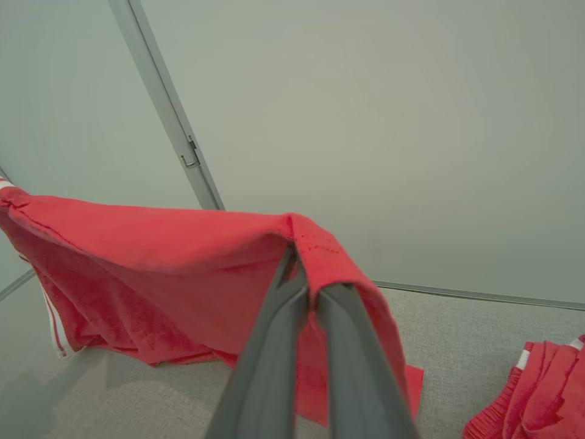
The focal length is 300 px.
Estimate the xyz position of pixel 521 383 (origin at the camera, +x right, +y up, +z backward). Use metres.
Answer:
(0.163, -0.117, -0.203)

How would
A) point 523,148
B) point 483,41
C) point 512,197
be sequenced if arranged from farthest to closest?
point 512,197 > point 523,148 > point 483,41

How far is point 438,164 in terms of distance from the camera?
41.2cm

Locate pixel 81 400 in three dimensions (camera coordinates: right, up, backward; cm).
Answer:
(-21.6, -18.7, -30.6)

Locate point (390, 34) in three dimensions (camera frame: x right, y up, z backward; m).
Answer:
(0.114, 0.214, -0.342)

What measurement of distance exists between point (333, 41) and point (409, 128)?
5.83 inches

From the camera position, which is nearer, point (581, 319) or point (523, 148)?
point (581, 319)

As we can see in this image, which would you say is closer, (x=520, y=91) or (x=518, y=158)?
(x=520, y=91)

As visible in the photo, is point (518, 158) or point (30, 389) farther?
point (518, 158)

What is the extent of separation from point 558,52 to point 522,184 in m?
0.161

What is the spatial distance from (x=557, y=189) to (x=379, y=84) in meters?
0.270

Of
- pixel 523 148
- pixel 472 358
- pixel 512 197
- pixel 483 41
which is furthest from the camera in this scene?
pixel 512 197

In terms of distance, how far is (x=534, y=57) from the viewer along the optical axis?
306 mm

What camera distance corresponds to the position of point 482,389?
252 mm

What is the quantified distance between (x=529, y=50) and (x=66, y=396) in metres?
0.613

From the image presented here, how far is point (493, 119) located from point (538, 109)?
0.152 feet

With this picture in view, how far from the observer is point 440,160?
407 mm

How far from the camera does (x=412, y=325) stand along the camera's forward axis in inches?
12.61

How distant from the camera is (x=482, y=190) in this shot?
0.412m

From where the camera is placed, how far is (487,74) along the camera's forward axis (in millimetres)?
331

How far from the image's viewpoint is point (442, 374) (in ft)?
0.884

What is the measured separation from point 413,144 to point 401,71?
9.8 centimetres

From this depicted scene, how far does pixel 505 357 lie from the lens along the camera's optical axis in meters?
0.272
